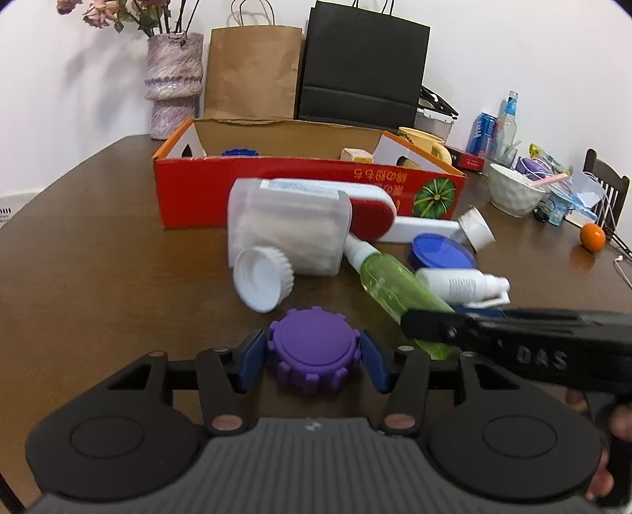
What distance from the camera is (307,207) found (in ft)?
0.64

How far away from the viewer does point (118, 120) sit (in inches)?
22.78

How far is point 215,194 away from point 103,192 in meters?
0.20

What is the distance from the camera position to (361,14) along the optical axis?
1.413ft

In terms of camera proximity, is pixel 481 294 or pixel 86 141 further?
pixel 86 141

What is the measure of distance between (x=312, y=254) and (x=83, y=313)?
0.18 metres

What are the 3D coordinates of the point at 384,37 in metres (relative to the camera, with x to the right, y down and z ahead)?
(0.144, -0.464, 0.461)

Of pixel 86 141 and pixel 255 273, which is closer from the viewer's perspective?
pixel 255 273

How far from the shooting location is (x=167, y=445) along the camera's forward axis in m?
0.05

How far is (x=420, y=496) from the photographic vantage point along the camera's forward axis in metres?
0.04

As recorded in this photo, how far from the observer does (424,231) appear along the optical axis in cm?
28.4

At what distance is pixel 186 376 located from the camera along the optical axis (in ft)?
0.31

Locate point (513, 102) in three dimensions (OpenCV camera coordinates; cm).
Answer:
(56.4, -45.8, 60.0)

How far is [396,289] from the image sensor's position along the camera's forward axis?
185mm

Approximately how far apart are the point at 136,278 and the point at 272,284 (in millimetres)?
113

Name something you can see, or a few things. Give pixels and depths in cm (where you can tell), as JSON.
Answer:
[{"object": "brown paper bag", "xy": [252, 71], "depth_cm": 52.0}, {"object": "orange", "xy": [592, 236]}, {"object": "black paper bag", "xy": [361, 67], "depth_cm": 50.0}, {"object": "brown counter", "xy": [98, 253], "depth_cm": 21.4}, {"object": "purple cap", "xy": [311, 356], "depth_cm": 14.0}, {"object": "red box", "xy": [204, 191], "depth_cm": 24.5}]

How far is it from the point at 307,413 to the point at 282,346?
3.8cm

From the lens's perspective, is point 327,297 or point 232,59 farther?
point 232,59
